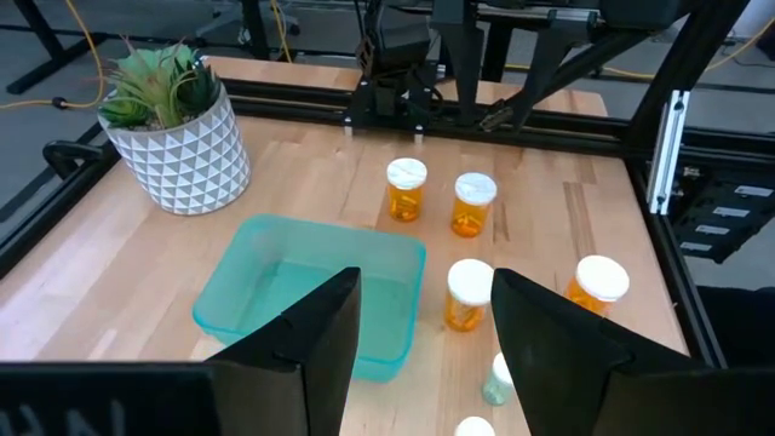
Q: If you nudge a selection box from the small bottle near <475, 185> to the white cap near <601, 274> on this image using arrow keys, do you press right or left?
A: right
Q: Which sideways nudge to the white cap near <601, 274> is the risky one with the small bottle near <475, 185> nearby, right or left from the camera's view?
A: left
